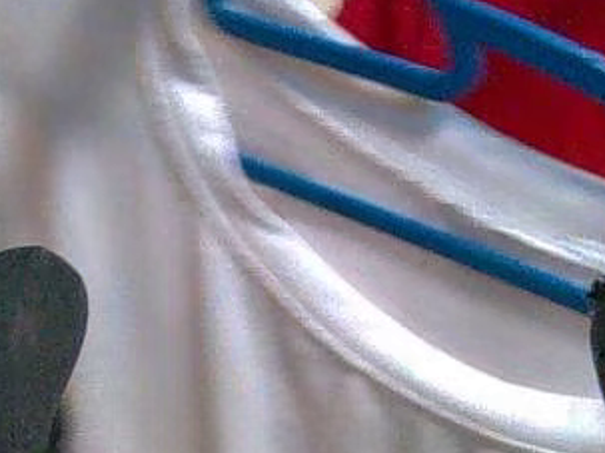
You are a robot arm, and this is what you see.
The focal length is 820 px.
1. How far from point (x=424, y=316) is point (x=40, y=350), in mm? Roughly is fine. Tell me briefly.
Somewhere around 161 mm.
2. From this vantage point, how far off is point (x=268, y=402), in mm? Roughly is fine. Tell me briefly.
Approximately 252 mm.
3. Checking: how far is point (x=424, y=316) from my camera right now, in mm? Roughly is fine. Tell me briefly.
Looks like 234 mm.
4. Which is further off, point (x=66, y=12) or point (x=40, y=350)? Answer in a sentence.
Point (x=66, y=12) sits farther back.
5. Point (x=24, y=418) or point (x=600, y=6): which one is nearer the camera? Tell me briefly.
Closer: point (x=24, y=418)
